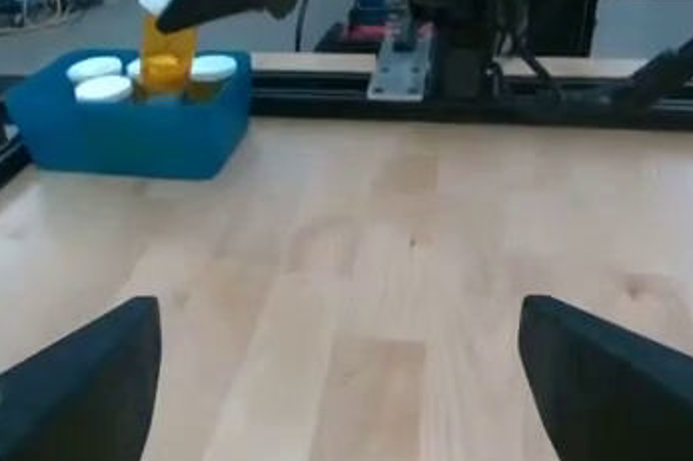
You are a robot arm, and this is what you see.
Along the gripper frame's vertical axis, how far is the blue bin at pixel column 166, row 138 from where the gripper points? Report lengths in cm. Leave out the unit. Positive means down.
6.0
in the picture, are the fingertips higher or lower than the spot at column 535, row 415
higher
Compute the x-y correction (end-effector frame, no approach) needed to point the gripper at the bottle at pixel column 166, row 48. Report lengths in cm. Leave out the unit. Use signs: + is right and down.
(-10.1, -0.7)
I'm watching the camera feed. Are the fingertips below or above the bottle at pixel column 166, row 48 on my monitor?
below
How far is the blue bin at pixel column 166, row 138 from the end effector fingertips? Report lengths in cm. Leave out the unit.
41.1
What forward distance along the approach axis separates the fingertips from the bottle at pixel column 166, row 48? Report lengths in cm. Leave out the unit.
40.5
